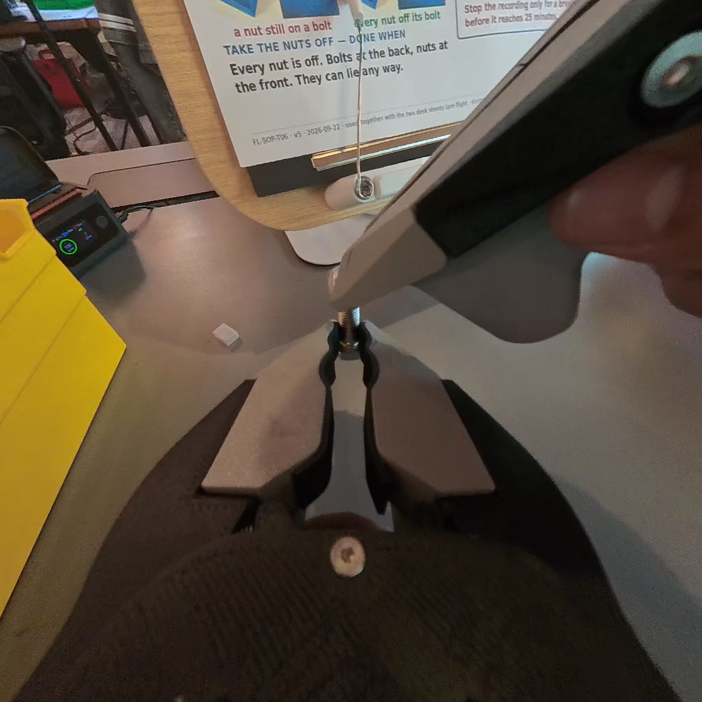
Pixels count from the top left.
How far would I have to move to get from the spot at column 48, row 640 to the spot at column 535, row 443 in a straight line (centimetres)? 25.4 cm.
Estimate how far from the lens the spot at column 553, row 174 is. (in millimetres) 44 mm.
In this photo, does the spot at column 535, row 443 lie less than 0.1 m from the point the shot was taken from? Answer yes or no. No.
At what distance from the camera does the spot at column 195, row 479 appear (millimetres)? 66 mm.
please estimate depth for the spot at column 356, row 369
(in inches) 8.0 in.
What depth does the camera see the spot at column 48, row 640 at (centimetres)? 12.7 cm.
